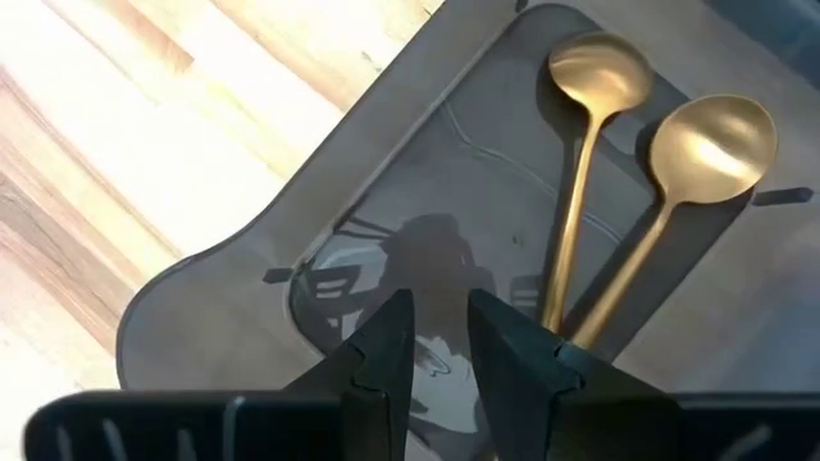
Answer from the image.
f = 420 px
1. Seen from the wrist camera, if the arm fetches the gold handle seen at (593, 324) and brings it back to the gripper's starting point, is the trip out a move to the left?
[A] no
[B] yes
[A] no
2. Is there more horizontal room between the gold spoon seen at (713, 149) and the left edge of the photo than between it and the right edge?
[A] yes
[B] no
[A] yes
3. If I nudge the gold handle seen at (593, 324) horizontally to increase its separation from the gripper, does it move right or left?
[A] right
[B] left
[A] right
